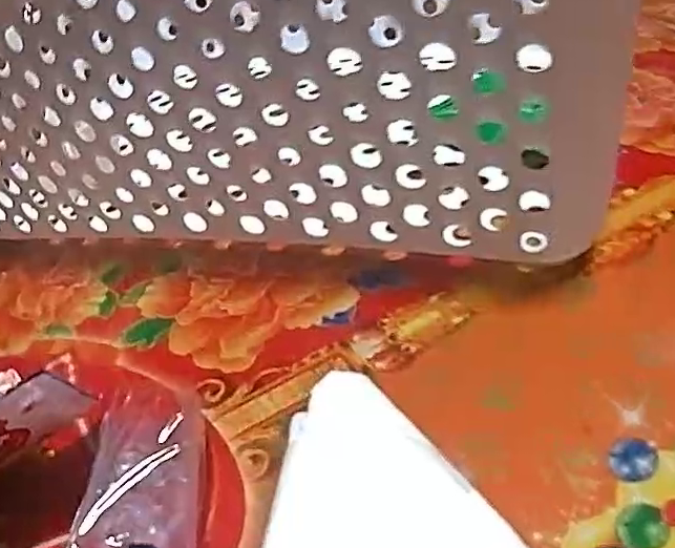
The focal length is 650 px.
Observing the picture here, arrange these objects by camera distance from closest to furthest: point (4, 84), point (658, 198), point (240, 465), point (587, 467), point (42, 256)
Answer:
point (587, 467) < point (240, 465) < point (4, 84) < point (658, 198) < point (42, 256)

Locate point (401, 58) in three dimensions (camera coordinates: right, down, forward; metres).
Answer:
(0.015, -0.054, 0.155)

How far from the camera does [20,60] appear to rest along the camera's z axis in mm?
185

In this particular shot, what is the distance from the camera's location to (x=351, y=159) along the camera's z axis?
183 millimetres

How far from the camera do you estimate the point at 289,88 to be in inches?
6.69

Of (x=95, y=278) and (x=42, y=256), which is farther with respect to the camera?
(x=42, y=256)

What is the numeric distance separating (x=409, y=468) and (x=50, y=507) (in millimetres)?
112

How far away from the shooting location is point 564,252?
0.623ft

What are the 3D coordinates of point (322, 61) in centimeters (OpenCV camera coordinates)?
(-0.4, -5.5, 16.1)

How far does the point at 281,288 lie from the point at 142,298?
0.183 feet

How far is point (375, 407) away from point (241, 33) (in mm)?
101

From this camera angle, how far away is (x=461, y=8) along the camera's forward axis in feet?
0.462

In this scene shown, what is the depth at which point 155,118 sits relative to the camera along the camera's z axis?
189 mm

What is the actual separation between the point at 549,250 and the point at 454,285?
36 millimetres

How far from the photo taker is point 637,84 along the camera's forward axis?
30.9 centimetres

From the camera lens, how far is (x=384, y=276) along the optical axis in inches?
8.69

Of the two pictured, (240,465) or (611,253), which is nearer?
(240,465)

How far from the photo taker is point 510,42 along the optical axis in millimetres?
144

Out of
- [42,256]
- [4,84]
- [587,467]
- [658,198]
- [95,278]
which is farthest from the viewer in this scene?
[42,256]

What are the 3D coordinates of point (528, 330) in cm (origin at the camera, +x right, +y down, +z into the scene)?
(5.8, 1.6, 19.1)

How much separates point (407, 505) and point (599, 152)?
0.356 ft

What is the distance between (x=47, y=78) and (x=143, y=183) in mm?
51

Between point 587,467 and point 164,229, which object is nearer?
point 587,467
